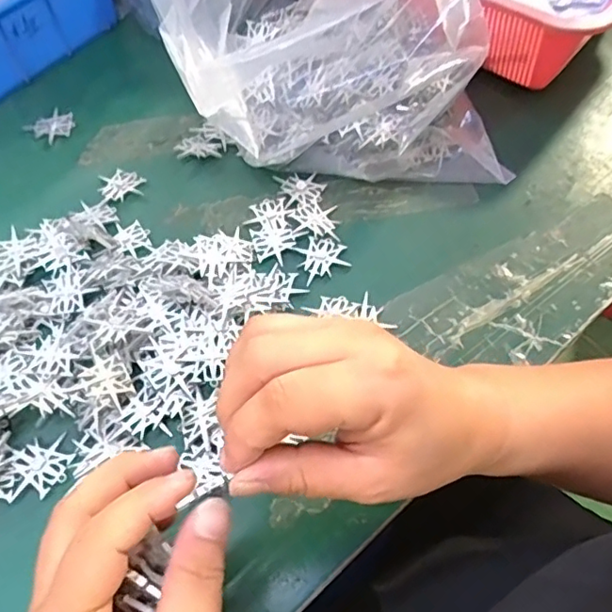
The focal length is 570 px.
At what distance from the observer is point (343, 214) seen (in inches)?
16.13

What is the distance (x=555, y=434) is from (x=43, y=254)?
0.329 m

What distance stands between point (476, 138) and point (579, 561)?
1.039ft

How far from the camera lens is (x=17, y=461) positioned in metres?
0.316

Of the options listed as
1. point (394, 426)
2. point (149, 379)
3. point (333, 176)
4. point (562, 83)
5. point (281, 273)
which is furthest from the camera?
point (562, 83)

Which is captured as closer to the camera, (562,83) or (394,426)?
(394,426)

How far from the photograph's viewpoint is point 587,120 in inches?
18.10

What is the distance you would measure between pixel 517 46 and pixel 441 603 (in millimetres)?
395

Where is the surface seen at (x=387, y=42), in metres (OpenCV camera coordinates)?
(0.061, -0.196, 0.420)

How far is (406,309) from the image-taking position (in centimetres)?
36.9

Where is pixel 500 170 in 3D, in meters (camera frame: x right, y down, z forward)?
(0.145, -0.101, 0.423)

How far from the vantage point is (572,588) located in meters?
0.201

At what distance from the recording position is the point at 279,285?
37.6cm

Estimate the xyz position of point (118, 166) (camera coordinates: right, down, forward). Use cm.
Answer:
(-14.6, -10.8, 43.9)

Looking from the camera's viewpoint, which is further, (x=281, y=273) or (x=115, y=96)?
(x=115, y=96)

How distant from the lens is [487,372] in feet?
0.851

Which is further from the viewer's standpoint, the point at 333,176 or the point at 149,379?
the point at 333,176

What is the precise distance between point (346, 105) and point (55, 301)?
24.1 cm

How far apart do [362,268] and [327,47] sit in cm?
17.3

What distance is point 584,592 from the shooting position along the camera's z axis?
0.195 m

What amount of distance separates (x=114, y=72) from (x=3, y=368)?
0.961ft

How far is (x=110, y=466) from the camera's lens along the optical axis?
0.225 metres

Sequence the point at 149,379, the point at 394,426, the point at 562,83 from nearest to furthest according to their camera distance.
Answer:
the point at 394,426
the point at 149,379
the point at 562,83
